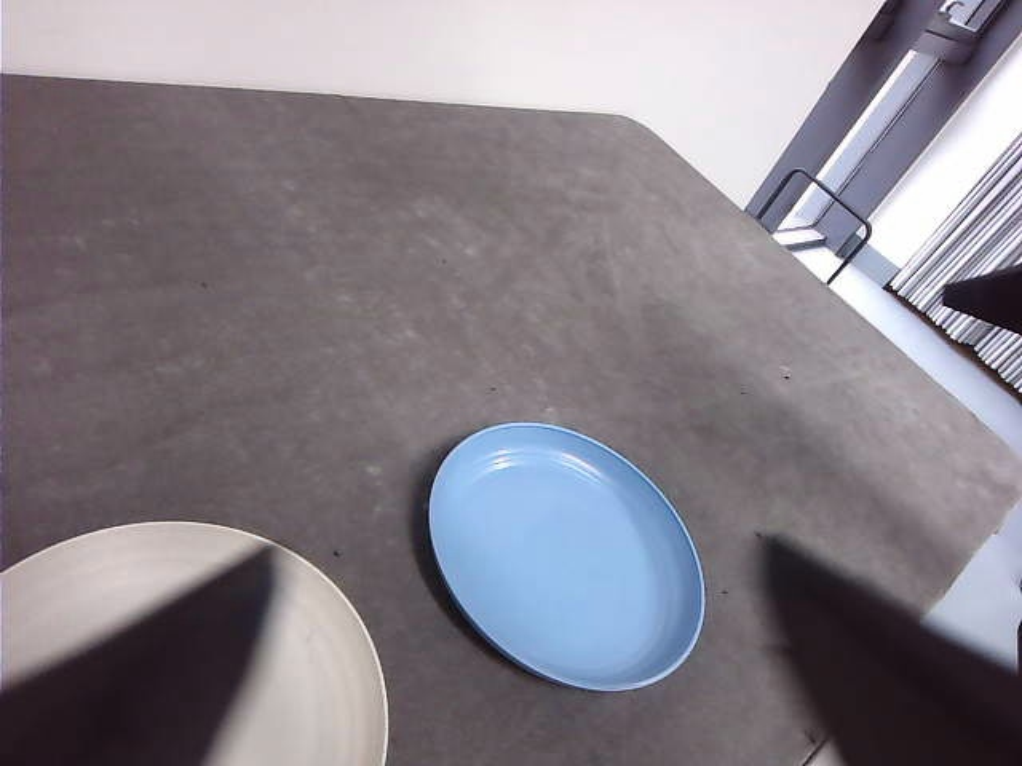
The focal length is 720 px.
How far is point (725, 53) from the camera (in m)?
1.268
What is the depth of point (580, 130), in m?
1.078
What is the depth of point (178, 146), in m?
0.651
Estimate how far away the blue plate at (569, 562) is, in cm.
45.9
